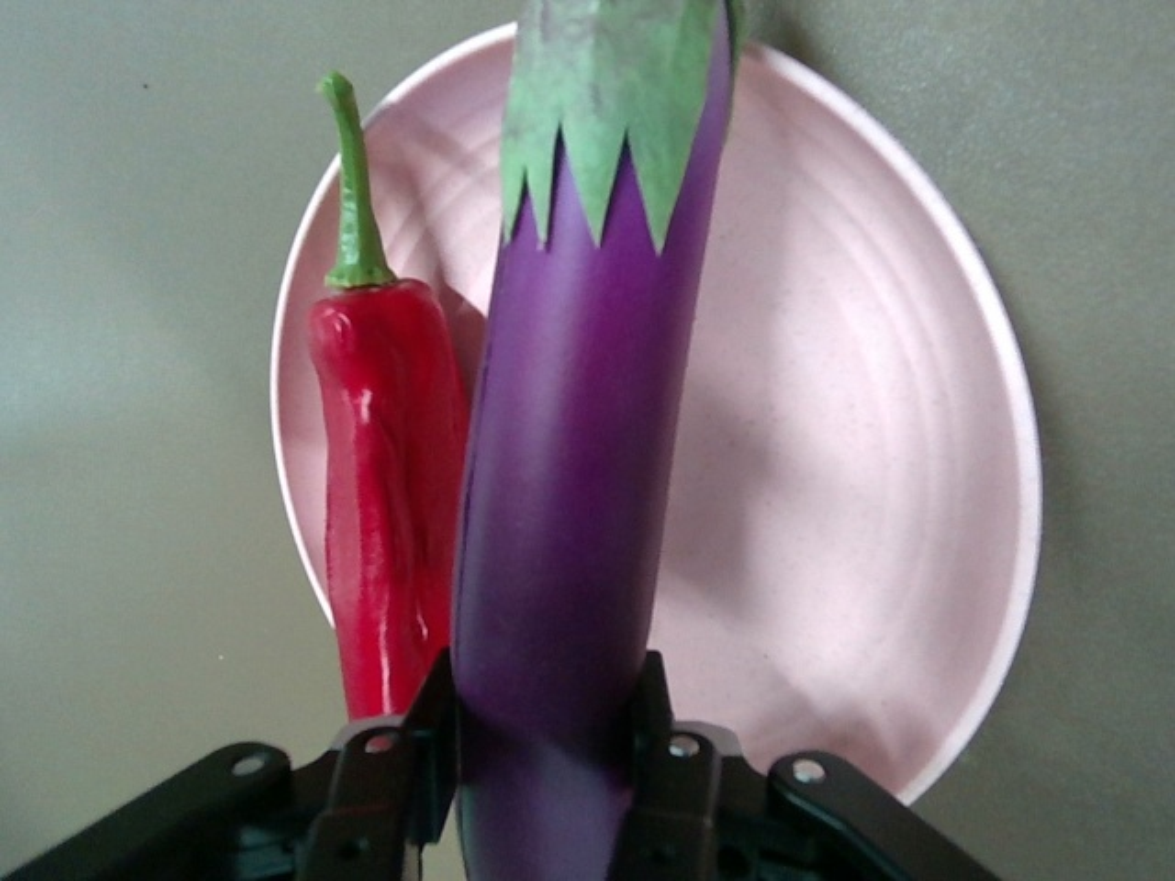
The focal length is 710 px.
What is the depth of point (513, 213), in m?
0.115
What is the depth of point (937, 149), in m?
0.136
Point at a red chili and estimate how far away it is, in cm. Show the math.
Position in the image: (380, 347)
Edge pixels: (322, 397), (461, 387)
Apparent span = √((461 − 322)² + (397 − 387)²) = 139 px
True span ≈ 3.5 cm
Depth = focal length × true span ÷ apparent span = 710 × 3.5 ÷ 139 = 17.9 cm
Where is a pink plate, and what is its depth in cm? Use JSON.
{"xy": [854, 533], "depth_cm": 15.4}
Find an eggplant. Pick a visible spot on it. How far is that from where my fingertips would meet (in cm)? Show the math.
Where the fingertips would meet: at (548, 717), depth ≈ 16.4 cm
Eggplant: at (577, 399), depth ≈ 11.6 cm
Ahead = object depth − fingertip depth = 11.6 − 16.4 = -4.8 cm
Right of the fingertips ≈ 0.8 cm
Down from the fingertips ≈ -7.0 cm
Straight-line distance = √(ahead² + right² + down²) = √((-4.8)² + 0.8² + (-7.0)²) = 8.5 cm
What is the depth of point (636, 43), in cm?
10.4
